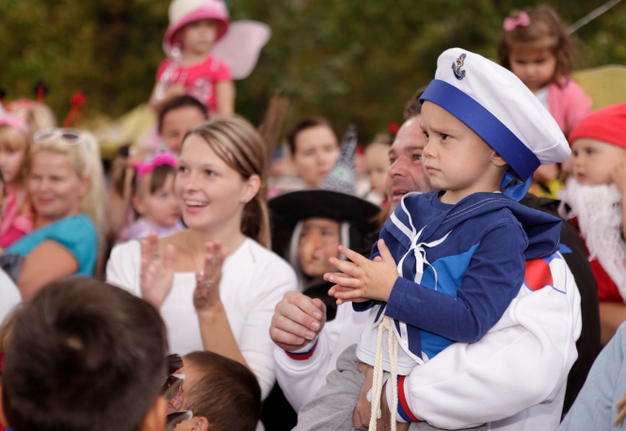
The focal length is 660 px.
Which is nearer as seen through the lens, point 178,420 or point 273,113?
point 178,420

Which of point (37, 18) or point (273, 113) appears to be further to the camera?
point (37, 18)

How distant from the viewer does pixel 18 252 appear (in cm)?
394

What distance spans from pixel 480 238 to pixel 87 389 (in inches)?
43.4

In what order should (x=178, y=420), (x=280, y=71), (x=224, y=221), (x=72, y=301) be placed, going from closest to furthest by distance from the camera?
1. (x=72, y=301)
2. (x=178, y=420)
3. (x=224, y=221)
4. (x=280, y=71)

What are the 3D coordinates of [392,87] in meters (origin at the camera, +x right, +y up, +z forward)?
(1.56, 2.54, 12.95)

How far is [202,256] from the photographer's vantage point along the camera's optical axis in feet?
10.5

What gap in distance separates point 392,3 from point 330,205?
912cm

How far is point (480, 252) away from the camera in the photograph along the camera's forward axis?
1.84 meters

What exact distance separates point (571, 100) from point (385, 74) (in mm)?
8954

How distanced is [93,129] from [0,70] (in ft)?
6.52

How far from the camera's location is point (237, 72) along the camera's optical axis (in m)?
6.22

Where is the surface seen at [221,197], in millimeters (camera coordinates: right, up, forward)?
(-433, 87, 3110)

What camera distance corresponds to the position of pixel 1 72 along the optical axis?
8026mm

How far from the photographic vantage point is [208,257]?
9.11ft

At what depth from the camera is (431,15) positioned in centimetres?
1127

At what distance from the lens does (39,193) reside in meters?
4.21

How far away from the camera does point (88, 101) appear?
10854 millimetres

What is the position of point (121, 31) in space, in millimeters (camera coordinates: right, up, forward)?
(-3442, 3315, 11823)

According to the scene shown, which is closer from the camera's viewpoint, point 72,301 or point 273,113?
point 72,301

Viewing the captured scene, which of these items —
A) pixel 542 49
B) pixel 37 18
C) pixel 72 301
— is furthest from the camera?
pixel 37 18

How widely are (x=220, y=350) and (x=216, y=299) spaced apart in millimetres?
217

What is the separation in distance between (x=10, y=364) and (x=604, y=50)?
895cm
